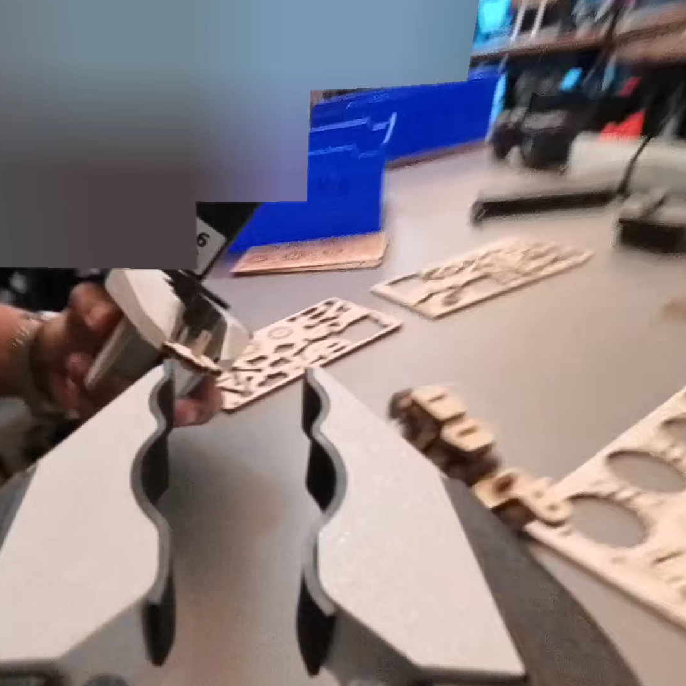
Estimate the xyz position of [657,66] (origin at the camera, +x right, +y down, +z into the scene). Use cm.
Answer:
(108.0, -96.4, 229.2)

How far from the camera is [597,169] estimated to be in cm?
79.4

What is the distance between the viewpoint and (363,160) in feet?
1.968

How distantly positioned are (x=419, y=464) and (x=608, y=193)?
61.6 centimetres

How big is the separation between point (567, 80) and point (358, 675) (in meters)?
2.980

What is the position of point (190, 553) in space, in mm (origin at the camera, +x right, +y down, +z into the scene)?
(-77, 106, 234)

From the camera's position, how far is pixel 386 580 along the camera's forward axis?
72 millimetres

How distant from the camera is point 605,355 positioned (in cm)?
36.9

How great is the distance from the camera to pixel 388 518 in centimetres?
8.4

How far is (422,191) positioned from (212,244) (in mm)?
568

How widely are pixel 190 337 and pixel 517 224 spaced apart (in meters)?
0.505

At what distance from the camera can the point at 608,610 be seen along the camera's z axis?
0.669 feet

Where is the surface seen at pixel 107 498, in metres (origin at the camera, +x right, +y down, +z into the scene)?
(-0.040, 0.026, 0.078)

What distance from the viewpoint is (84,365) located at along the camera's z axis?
246 millimetres

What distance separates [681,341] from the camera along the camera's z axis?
378mm

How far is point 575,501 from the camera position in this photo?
0.255 metres
